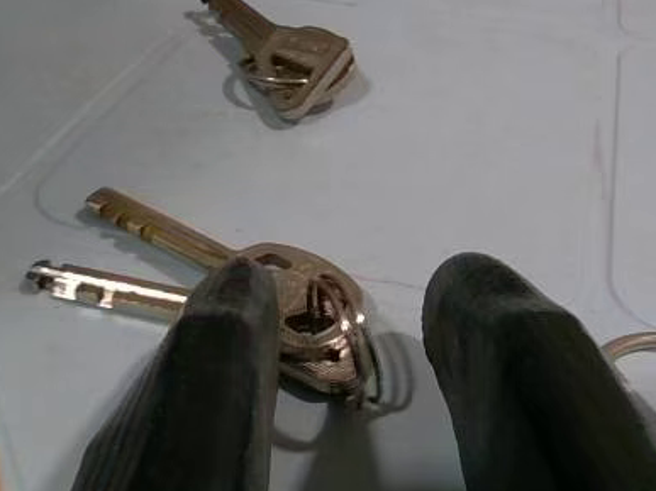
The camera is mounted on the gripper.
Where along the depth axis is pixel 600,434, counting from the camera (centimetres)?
~6.3 cm
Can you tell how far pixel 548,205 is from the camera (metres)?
~0.140 m
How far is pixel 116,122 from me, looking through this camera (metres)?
~0.150 m
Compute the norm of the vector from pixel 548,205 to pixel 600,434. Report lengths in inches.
~3.3 in
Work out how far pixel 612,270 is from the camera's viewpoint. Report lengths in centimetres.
~12.9 cm
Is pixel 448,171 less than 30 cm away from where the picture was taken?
yes
